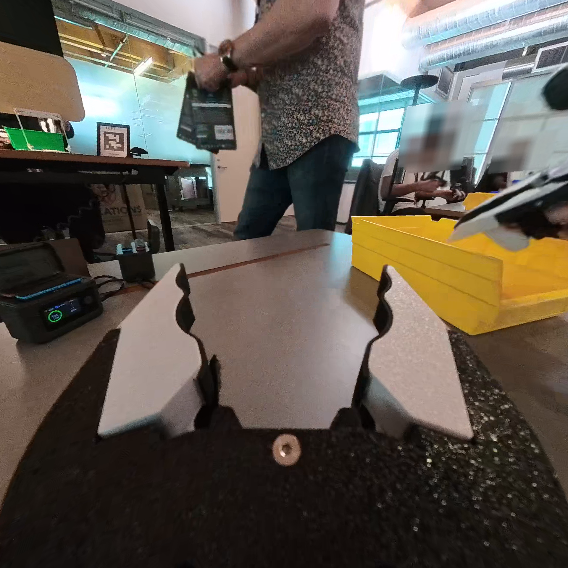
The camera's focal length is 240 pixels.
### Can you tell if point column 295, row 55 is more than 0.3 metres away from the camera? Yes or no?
yes

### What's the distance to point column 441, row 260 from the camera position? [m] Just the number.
0.3

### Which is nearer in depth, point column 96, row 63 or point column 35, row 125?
point column 35, row 125

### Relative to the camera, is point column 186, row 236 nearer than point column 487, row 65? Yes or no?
yes

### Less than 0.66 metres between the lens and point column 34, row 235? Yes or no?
no

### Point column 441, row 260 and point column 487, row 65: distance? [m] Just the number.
7.0

